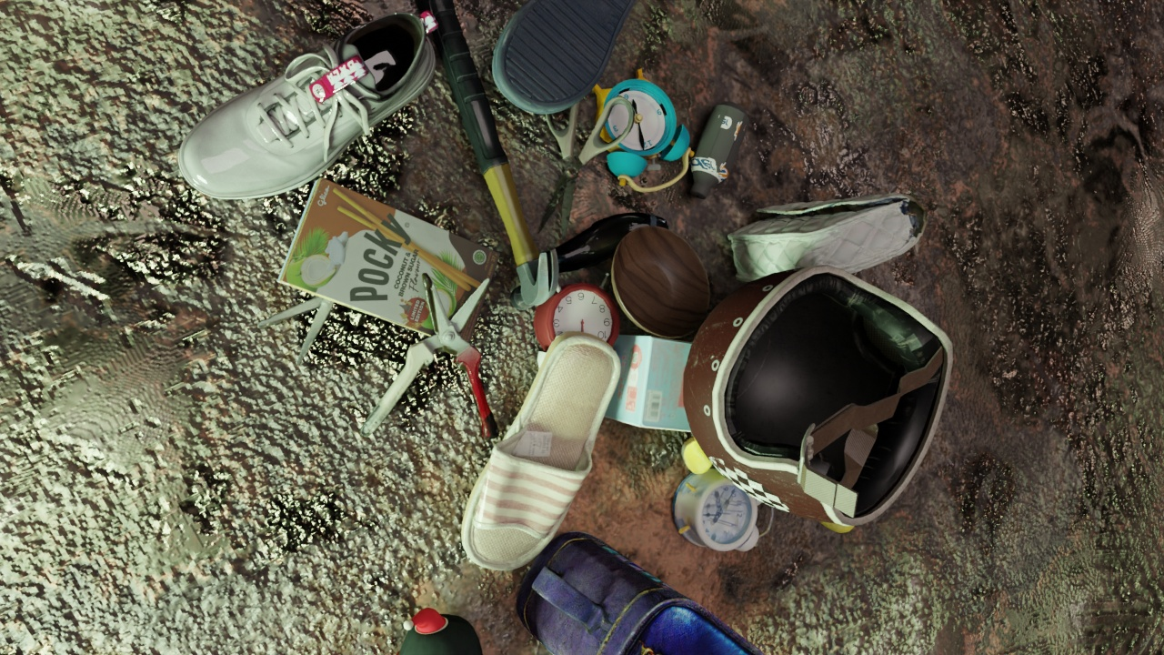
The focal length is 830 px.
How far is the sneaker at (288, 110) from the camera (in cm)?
74.2
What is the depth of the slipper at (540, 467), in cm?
84.1
